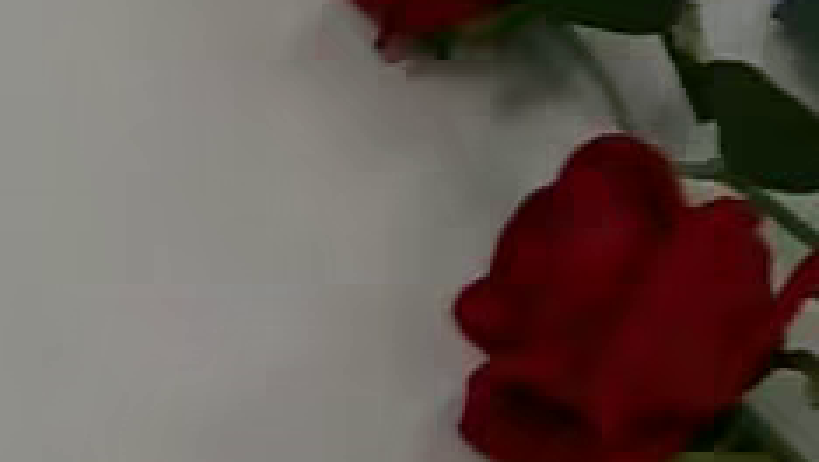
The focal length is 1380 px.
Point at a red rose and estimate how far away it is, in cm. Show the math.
Location: (607, 320)
Endpoints: (487, 453), (728, 199)
Span in pixels = √((728 - 487)² + (453 - 199)²) = 350 px
Real span ≈ 8.0 cm
Distance = focal length × real span / span in pixels = 1380 × 8.0 / 350 = 31.5 cm
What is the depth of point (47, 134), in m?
0.371
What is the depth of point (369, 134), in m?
0.397
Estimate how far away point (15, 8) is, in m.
0.401
